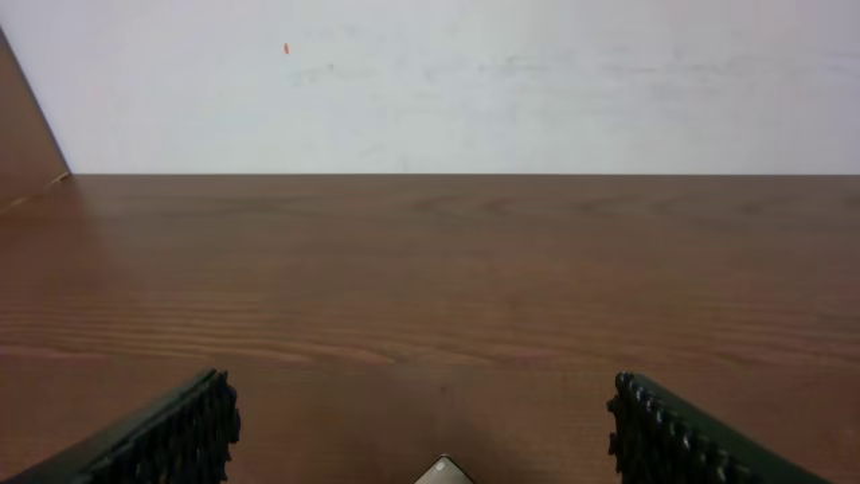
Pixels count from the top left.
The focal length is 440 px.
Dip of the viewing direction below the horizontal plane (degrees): 32 deg
